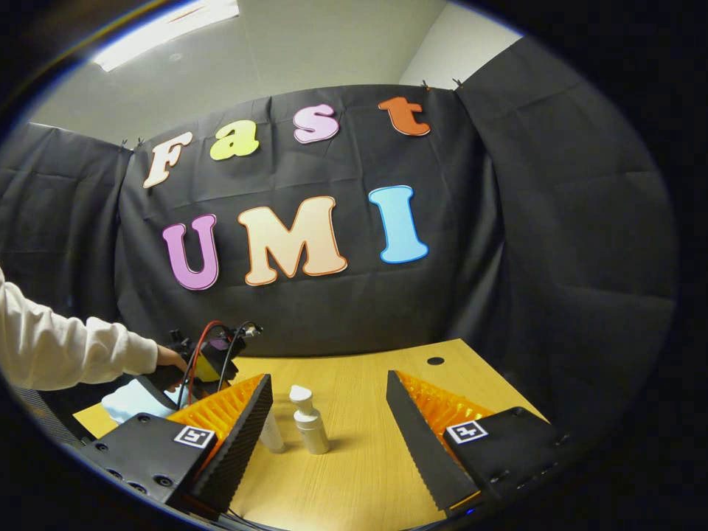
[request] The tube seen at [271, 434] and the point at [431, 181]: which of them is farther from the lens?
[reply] point at [431, 181]
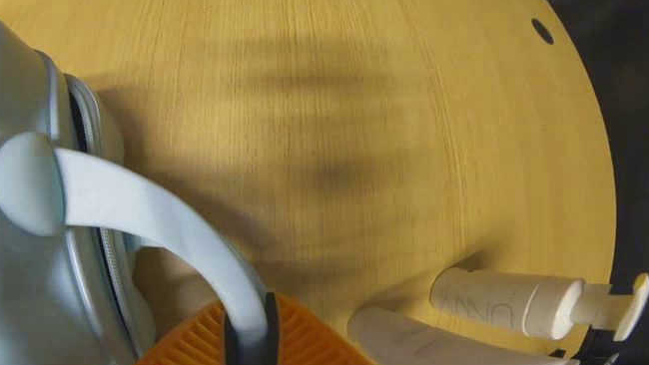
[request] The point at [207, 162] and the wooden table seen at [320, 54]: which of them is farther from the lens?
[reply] wooden table seen at [320, 54]
